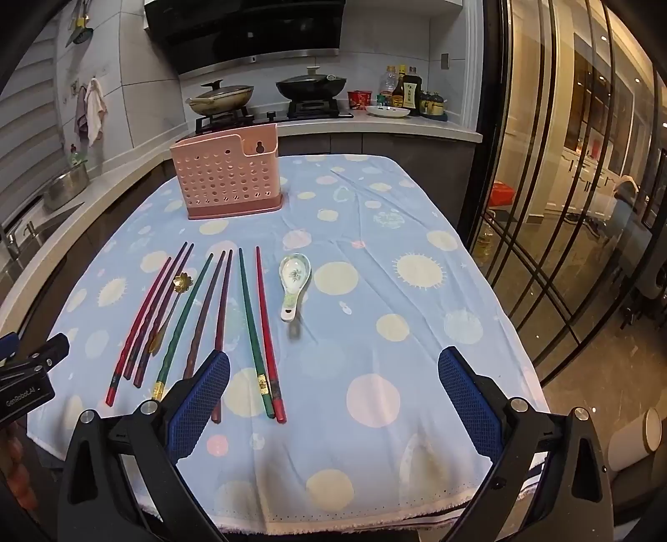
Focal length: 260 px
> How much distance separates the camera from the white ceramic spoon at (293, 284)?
0.296 metres
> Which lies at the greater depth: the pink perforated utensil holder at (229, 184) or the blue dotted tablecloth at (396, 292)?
the pink perforated utensil holder
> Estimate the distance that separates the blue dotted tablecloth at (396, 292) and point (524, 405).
0.230 metres
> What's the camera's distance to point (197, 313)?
0.265 metres
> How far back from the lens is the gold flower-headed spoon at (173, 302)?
0.276 metres
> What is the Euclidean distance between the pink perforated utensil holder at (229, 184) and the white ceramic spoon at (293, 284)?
0.228 metres
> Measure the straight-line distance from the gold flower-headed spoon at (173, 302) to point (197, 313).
0.046 metres
